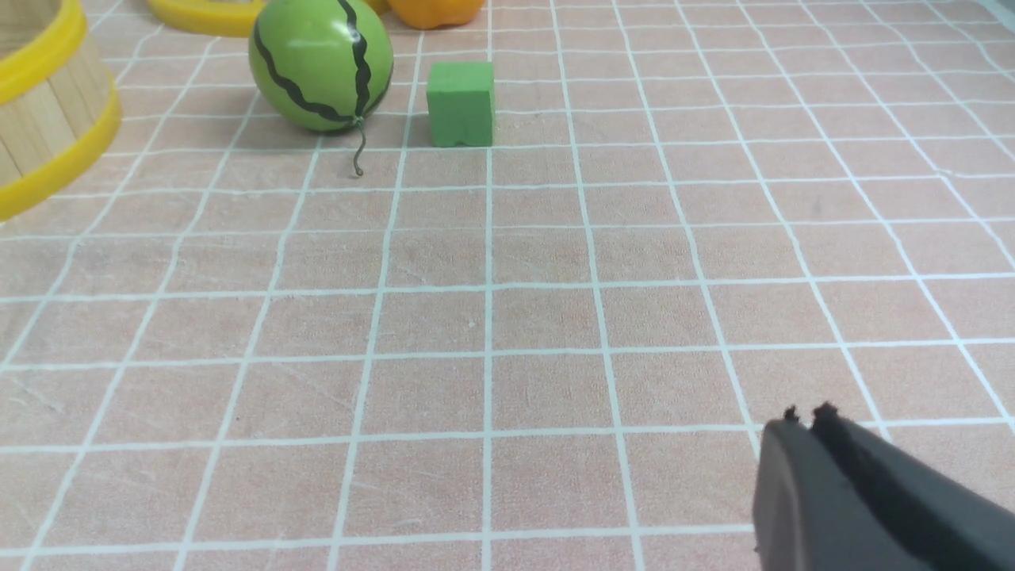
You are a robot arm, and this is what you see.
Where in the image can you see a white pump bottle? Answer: This image doesn't seem to have a white pump bottle in it.
Give the pixel coordinates of the green striped ball. Answer: <321, 63>
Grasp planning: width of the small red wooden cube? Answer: The camera can't see the small red wooden cube from here.
